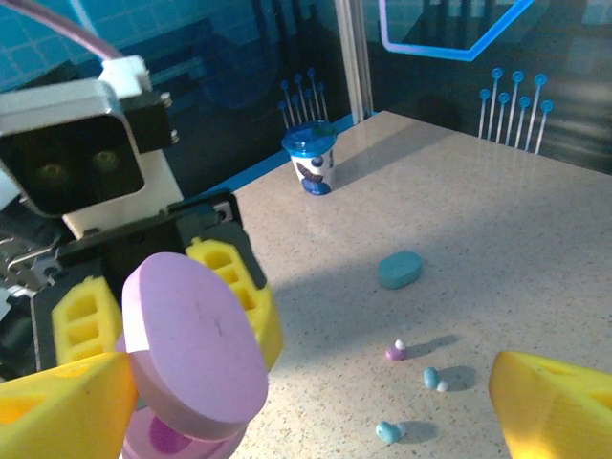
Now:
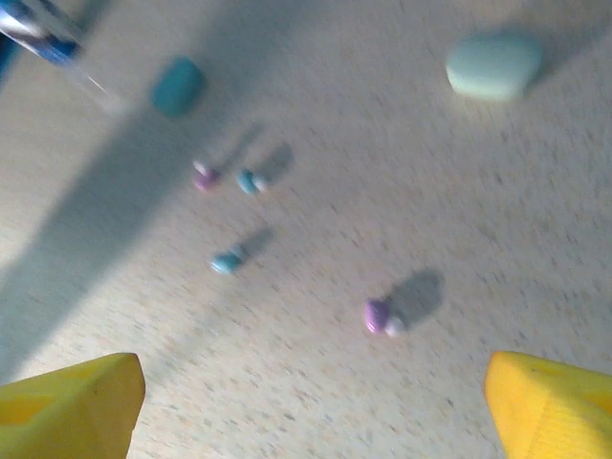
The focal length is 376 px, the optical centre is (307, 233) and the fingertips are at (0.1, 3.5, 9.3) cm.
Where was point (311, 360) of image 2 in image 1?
out of view
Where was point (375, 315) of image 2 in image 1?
out of view
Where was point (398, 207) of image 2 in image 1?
out of view
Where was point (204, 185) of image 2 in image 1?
[392, 356]
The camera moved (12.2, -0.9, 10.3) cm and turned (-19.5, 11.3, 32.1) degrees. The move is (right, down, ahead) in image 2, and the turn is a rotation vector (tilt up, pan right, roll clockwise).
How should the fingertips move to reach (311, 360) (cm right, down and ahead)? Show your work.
In image 1: out of view, so can't triangulate
Depth ≈ 25.4 cm
Right of the camera = (x - centre x) * depth / focal length = (311 - 307) * 25.4 / 376 = 0.3 cm
Down from the camera = (y - centre y) * depth / focal length = (360 - 233) * 25.4 / 376 = 8.6 cm
From the fingertips = (right, down, depth) - fingertips = (0.3, 8.6, 25.4) - (0.1, 3.5, 9.3) = (0.2, 5.1, 16.1) cm
Between the fingers? no
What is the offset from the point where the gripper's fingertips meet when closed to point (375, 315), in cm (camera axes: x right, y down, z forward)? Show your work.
In image 1: out of view, so can't triangulate
Depth ≈ 23.5 cm
Right of the camera = (x - centre x) * depth / focal length = (375 - 307) * 23.5 / 376 = 4.2 cm
Down from the camera = (y - centre y) * depth / focal length = (315 - 233) * 23.5 / 376 = 5.1 cm
From the fingertips = (right, down, depth) - fingertips = (4.2, 5.1, 23.5) - (0.1, 3.5, 9.3) = (4.1, 1.6, 14.2) cm
Between the fingers? no
